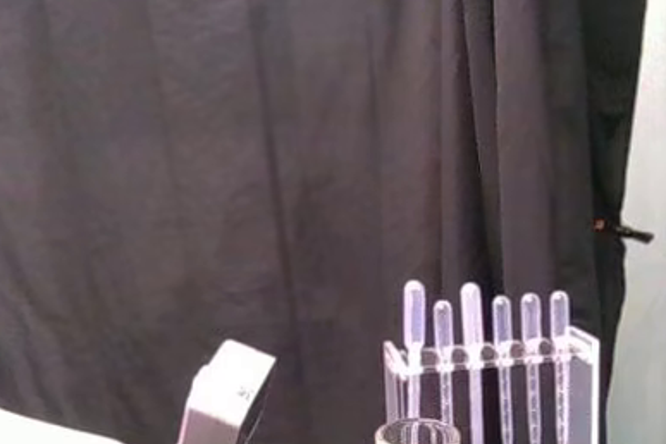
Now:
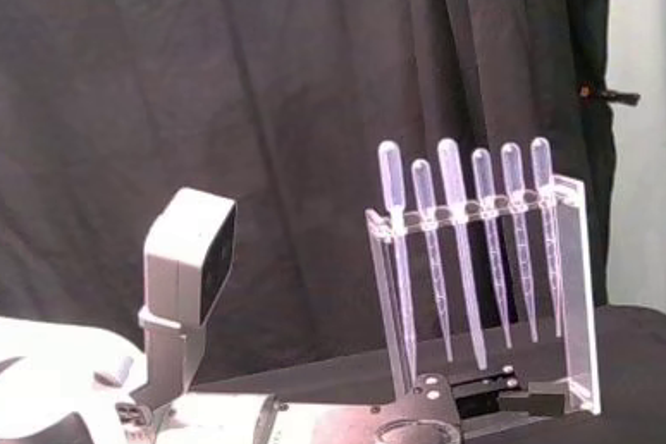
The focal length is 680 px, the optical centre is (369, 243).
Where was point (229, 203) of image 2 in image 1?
[269, 363]
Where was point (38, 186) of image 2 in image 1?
[56, 251]
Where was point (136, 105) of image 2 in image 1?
[164, 186]
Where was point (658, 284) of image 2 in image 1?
[658, 419]
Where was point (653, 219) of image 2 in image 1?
[656, 353]
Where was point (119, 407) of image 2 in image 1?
out of view
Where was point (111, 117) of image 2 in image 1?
[137, 194]
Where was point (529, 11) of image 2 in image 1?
[554, 151]
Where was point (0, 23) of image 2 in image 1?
[47, 94]
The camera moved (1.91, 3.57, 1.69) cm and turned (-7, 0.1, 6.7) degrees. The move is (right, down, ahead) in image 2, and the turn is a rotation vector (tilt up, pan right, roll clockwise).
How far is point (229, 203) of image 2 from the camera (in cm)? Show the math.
Match in image 1: (269, 363)
Lens distortion: small
With the camera's turn undone = (269, 363) rotated by (7, -0.1, -6.7) degrees = (279, 290)
Disparity in y = 290 - 203 = 87 px
Pixels from centre = 290 - 243 = 47 px
Depth = (focal length · move down - pixels from centre · move ahead) / disparity = (680 · 3.57 - 47 · 1.69) / 87 = (2427.6 - 79.43) / 87 = 2348.17 / 87 = 27.0 cm
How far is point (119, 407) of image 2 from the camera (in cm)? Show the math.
Match in image 1: out of view, so can't triangulate
Estimated depth ≈ 32.9 cm
